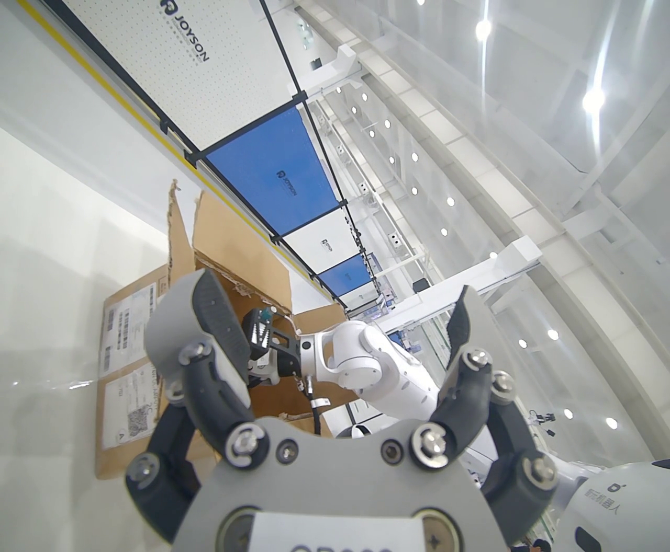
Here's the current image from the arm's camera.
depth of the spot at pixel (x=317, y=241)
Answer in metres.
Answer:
It's 3.739 metres away.
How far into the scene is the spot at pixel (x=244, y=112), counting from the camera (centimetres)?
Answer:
Estimated at 200.5 centimetres.
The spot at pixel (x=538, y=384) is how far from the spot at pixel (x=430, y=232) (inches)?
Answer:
Straight line: 170.6 inches.
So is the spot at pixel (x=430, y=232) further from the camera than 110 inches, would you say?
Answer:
Yep
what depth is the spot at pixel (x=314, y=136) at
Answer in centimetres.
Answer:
It's about 240.5 centimetres away.
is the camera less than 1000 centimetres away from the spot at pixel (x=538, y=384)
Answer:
Yep
